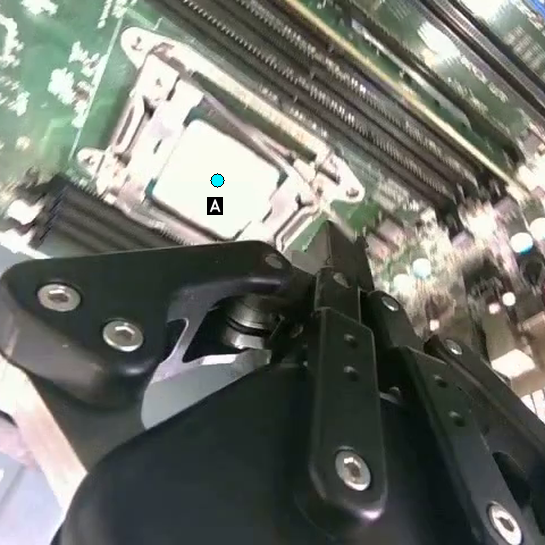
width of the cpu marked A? 4.4 centimeters
